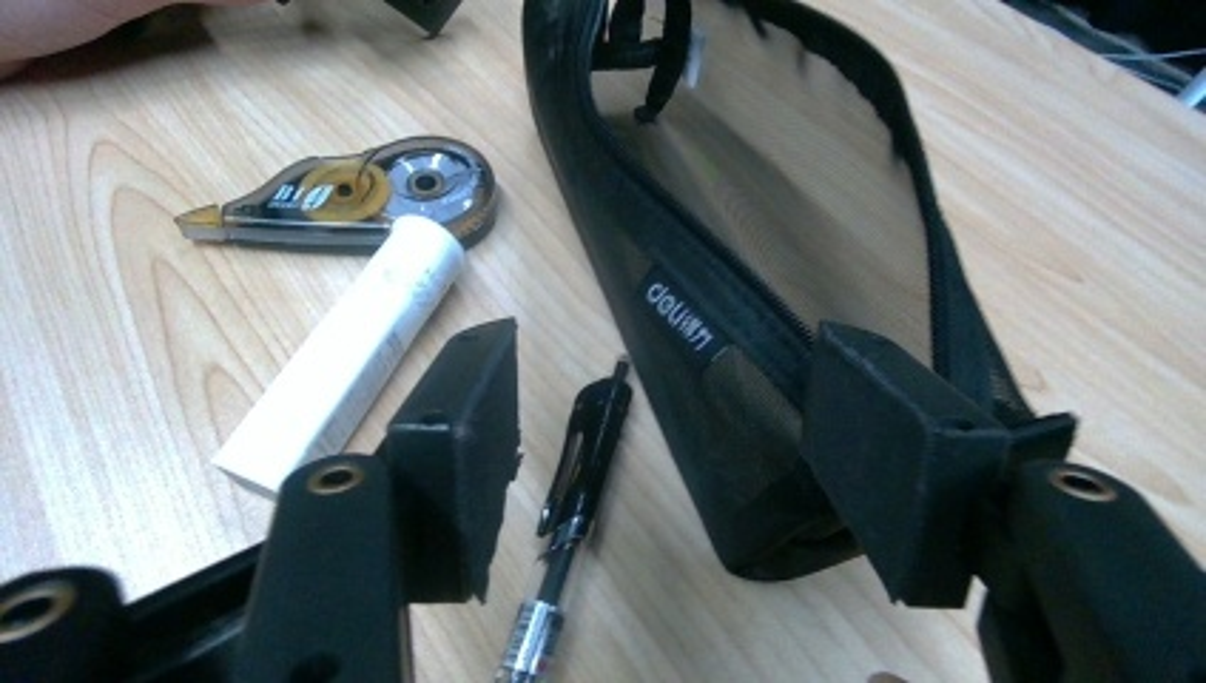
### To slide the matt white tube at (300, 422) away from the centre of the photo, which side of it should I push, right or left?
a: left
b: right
b

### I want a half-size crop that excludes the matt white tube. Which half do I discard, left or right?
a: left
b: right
a

